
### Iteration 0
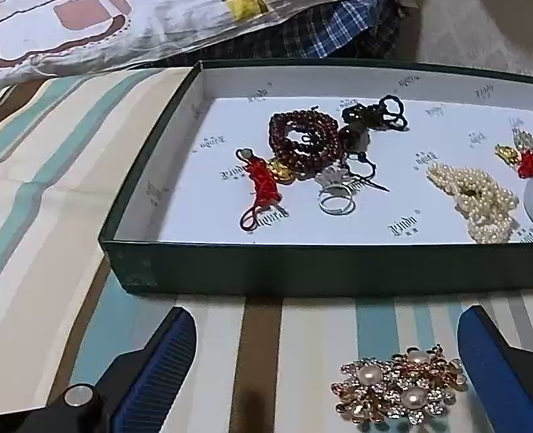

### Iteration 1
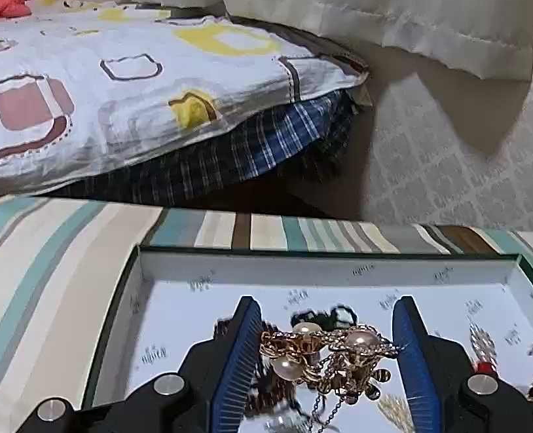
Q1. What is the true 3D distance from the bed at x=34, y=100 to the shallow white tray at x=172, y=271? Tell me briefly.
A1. About 451 millimeters, straight-line.

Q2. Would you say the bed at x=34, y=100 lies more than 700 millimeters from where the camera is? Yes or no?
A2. no

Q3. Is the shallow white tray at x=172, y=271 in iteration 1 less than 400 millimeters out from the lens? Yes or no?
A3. yes

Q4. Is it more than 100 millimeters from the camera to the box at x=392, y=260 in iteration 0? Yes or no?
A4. yes

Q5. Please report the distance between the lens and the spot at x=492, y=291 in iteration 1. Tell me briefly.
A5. 315 millimeters or so.

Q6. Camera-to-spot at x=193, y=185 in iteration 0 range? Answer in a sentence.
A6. Its depth is about 246 millimeters.

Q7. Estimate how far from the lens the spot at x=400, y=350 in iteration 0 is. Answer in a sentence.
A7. The depth is 157 millimeters.

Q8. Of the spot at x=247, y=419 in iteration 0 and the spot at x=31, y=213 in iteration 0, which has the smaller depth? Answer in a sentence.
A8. It's the spot at x=247, y=419 in iteration 0.

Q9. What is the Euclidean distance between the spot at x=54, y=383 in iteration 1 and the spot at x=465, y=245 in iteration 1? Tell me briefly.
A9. Around 397 millimeters, point to point.

